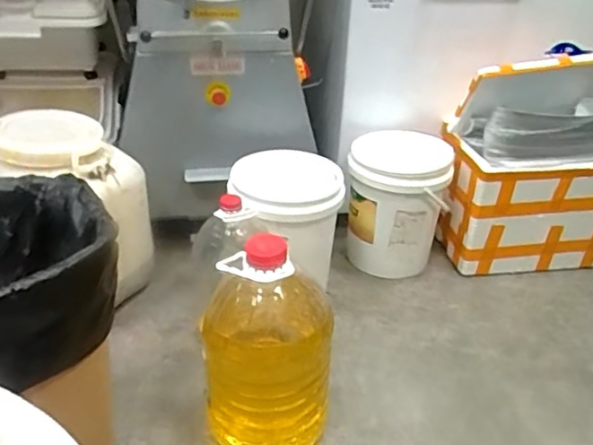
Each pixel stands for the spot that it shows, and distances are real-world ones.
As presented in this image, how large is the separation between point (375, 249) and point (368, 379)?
0.43m

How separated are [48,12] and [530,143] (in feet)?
4.37

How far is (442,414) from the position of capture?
1310 millimetres

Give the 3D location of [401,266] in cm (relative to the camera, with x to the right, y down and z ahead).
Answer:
(30.7, 13.0, 169.1)

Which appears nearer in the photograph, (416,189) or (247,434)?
(247,434)

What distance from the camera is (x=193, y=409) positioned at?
127.8 centimetres

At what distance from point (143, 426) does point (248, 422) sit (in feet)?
0.97

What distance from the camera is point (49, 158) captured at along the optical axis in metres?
1.30

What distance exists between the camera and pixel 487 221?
1633 mm

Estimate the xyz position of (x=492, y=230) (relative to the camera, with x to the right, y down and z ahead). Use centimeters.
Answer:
(56.0, 2.2, 164.5)

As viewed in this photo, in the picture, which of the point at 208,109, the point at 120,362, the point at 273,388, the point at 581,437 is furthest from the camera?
the point at 208,109

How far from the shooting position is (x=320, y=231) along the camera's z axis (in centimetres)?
145.8

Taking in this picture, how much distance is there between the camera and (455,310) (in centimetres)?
159.8

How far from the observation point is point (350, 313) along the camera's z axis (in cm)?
157.8

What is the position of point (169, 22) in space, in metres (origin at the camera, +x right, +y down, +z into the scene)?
(-0.321, -0.503, 1.456)

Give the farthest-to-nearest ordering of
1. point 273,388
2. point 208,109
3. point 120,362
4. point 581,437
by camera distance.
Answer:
point 208,109
point 120,362
point 581,437
point 273,388

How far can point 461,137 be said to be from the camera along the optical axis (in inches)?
65.64

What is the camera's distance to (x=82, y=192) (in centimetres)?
106.8

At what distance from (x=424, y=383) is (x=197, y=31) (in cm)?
105.7

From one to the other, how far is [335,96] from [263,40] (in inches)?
11.26

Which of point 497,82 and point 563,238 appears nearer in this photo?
point 497,82

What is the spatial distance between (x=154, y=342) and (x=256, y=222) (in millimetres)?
404

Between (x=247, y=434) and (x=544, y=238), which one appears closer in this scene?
(x=247, y=434)
